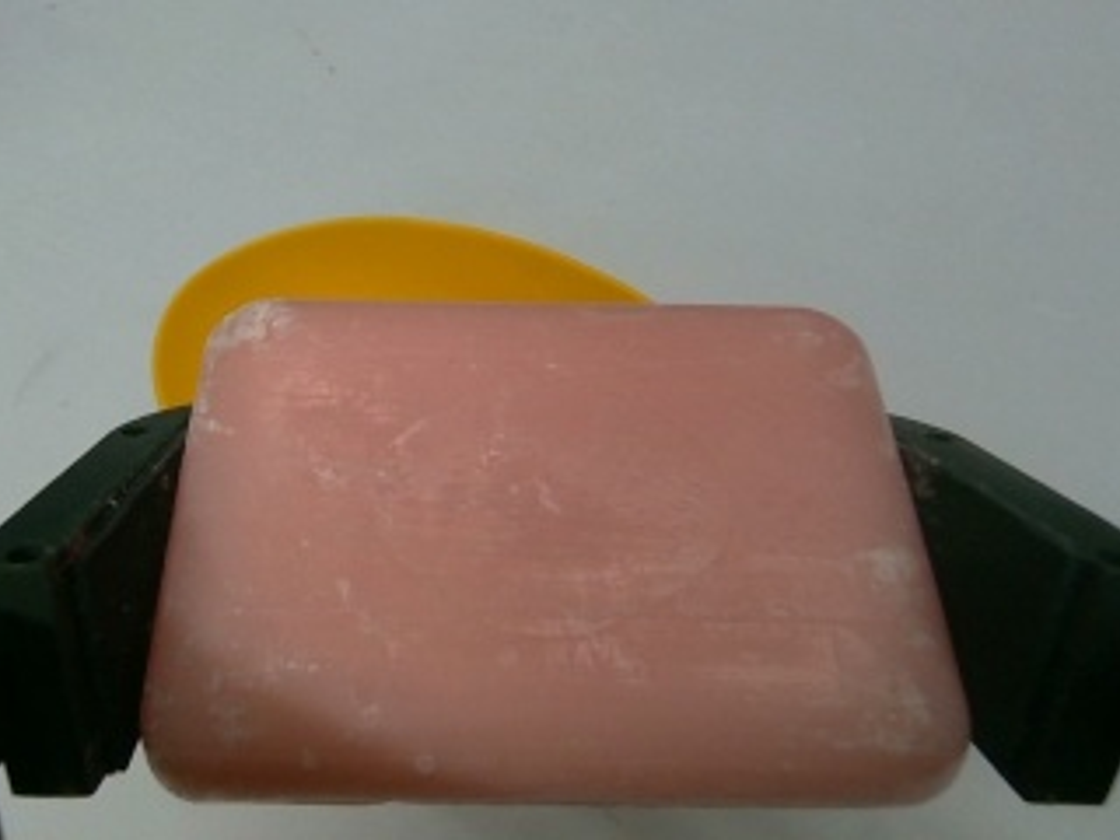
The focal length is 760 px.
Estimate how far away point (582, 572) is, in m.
0.071
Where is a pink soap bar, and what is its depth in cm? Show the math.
Pixel: (547, 575)
Endpoints: (171, 550), (927, 557)
Span in the image = √((927 - 171)² + (557 - 550)²) = 756 px
Real span ≈ 7.3 cm
Depth = focal length × real span / span in the image = 760 × 7.3 / 756 = 7.3 cm
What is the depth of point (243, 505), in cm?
7.4
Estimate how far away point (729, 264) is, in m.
0.213
